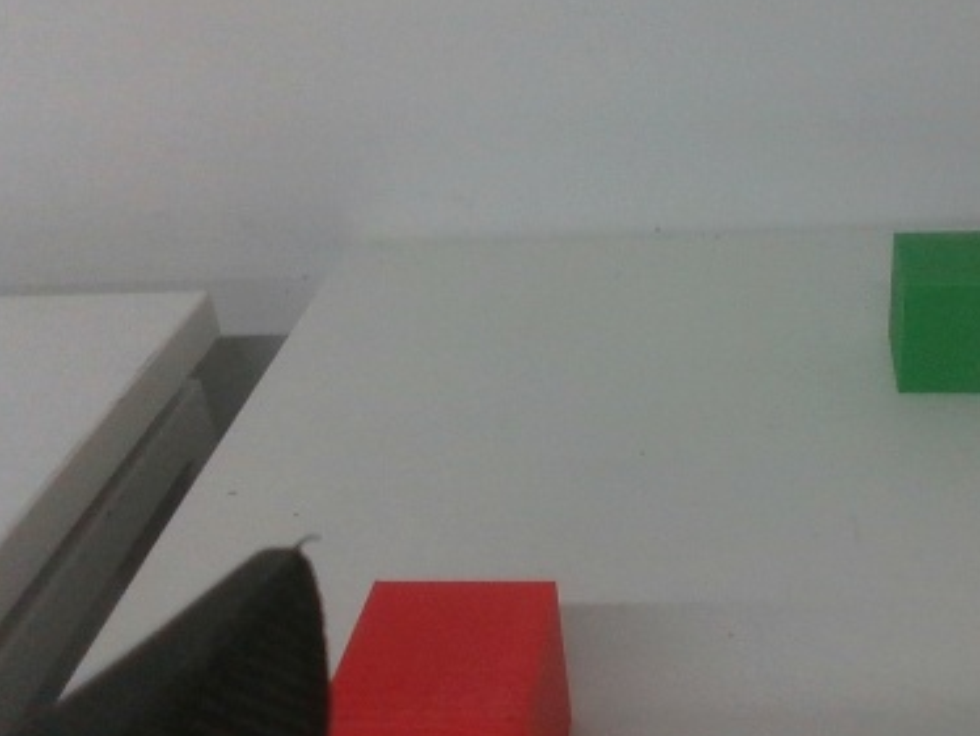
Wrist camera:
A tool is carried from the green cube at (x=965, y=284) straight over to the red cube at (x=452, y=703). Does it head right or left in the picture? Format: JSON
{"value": "left"}
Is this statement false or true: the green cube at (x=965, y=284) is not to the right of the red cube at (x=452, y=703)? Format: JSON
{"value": "false"}
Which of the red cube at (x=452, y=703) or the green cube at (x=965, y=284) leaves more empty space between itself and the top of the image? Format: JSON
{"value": "the red cube"}
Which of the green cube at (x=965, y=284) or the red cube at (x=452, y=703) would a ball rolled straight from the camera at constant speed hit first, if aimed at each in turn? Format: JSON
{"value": "the red cube"}
